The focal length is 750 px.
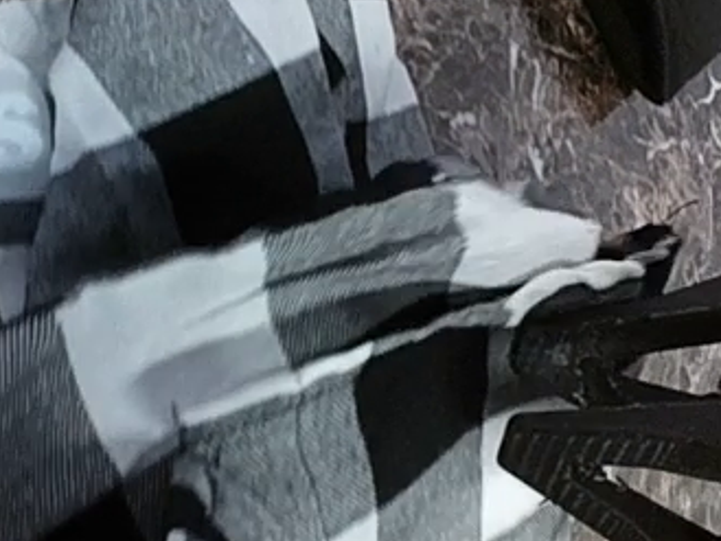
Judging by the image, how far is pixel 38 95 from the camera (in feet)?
0.468

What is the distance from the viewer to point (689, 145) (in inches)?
16.63

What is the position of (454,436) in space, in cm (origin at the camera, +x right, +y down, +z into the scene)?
(2.4, 4.2, 18.6)

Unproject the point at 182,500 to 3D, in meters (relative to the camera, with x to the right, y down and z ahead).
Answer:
(-0.034, 0.046, 0.142)

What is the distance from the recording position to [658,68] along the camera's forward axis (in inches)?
13.53

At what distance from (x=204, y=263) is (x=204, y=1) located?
59 millimetres

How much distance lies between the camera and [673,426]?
13.5cm

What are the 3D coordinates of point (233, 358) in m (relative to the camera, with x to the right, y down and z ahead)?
(-0.026, 0.018, 0.150)

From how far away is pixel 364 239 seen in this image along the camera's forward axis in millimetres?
155

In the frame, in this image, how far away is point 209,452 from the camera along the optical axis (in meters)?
0.146

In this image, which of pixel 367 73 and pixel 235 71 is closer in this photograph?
pixel 235 71

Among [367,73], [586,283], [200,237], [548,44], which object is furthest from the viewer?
[548,44]

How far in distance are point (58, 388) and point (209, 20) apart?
0.085m

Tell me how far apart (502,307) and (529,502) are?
2.94 inches

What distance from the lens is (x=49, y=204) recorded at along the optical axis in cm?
14.1

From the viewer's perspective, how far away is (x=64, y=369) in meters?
0.127

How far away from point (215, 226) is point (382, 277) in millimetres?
37

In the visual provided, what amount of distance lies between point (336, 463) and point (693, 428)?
0.075 metres

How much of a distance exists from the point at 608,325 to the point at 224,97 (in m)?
0.100

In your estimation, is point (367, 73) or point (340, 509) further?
point (367, 73)

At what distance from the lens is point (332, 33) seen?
7.60 inches

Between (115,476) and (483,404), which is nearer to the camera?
(115,476)

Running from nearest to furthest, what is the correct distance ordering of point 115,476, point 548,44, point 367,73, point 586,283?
point 115,476 < point 586,283 < point 367,73 < point 548,44
